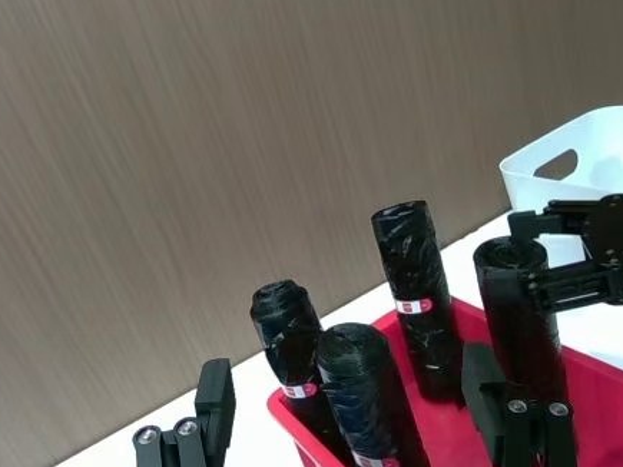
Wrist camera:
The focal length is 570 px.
### What's the z-distance of point (x=58, y=274) from the camera?
A) 101 mm
B) 519 mm
C) 174 mm
D) 301 mm
B

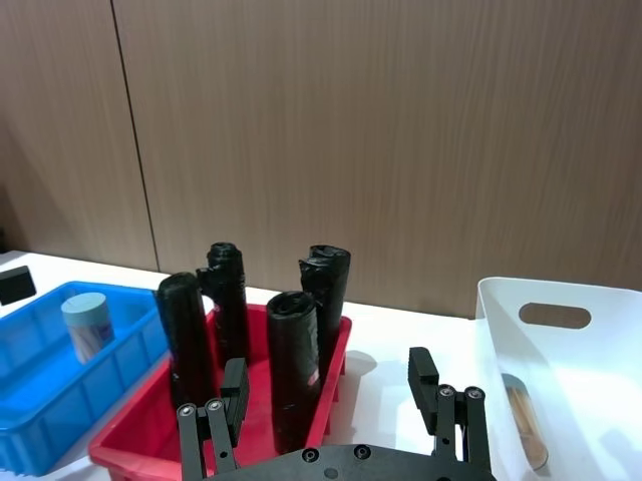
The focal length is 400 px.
### What's the z-distance of point (x=242, y=176) from the camera?
A) 636 mm
B) 1159 mm
A

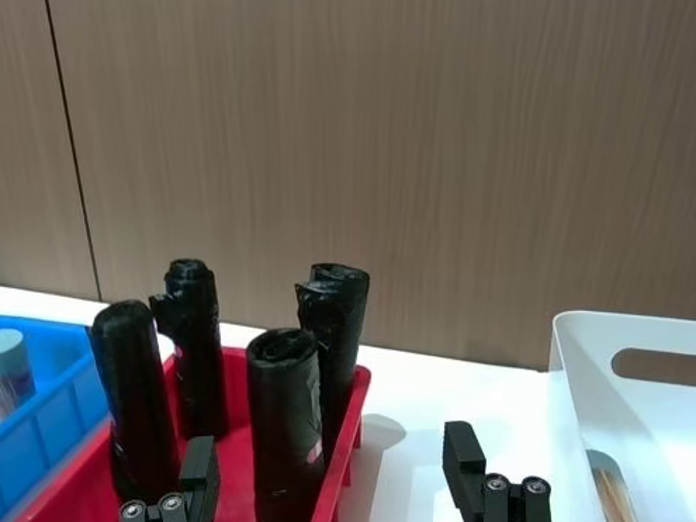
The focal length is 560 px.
### What's the z-distance of point (x=31, y=486) from the camera?
A) 417 mm
B) 247 mm
A

